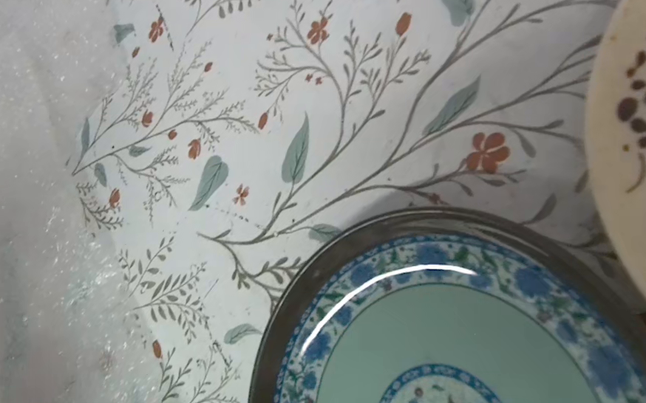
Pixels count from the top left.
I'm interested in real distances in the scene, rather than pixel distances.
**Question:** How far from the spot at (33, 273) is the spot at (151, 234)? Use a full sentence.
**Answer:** From the spot at (151, 234) to the spot at (33, 273) it is 5.6 inches.

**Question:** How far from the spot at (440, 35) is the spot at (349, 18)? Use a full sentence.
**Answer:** From the spot at (349, 18) to the spot at (440, 35) it is 2.0 inches.

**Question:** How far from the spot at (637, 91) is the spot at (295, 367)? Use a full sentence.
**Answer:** From the spot at (295, 367) to the spot at (637, 91) it is 6.1 inches.

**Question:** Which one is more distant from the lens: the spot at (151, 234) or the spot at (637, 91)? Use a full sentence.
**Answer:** Seen from the camera, of the spot at (151, 234) and the spot at (637, 91) the further one is the spot at (151, 234).

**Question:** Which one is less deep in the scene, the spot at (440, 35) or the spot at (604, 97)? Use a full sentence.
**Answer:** Weighing the spot at (440, 35) against the spot at (604, 97) for camera distance, the nearer is the spot at (604, 97).

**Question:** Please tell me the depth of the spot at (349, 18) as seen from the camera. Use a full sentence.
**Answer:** The distance from the camera to the spot at (349, 18) comes out to 9.3 inches.

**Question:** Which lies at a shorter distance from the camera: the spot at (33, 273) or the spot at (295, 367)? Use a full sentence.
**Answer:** When the spot at (33, 273) and the spot at (295, 367) are compared by distance to the camera, the closer is the spot at (295, 367).

